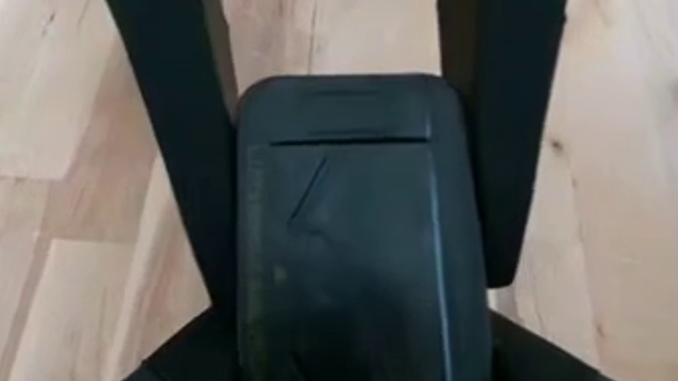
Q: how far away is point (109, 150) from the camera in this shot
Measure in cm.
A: 35.6 centimetres or so.
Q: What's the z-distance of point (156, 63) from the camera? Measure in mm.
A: 84 millimetres from the camera.
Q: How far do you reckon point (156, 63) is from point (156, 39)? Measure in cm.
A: It comes to 0.3 centimetres.
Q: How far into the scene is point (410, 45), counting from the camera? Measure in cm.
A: The depth is 40.2 centimetres.
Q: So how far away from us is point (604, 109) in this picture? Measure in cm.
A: Around 38.1 centimetres.
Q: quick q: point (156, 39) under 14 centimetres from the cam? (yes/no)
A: yes
